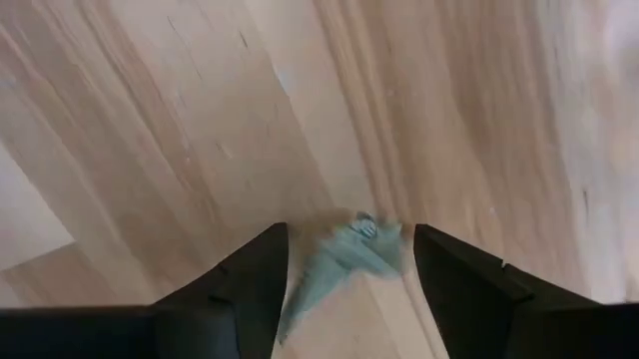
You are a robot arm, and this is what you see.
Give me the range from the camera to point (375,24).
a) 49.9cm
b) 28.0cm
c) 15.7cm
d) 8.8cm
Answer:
d
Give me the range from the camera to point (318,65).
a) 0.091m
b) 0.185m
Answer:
a
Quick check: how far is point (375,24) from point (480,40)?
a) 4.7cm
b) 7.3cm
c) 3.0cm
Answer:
c
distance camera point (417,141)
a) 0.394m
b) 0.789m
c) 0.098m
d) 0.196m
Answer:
c
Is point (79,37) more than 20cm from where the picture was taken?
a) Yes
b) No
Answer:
b
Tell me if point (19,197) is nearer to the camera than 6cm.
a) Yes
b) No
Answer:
b
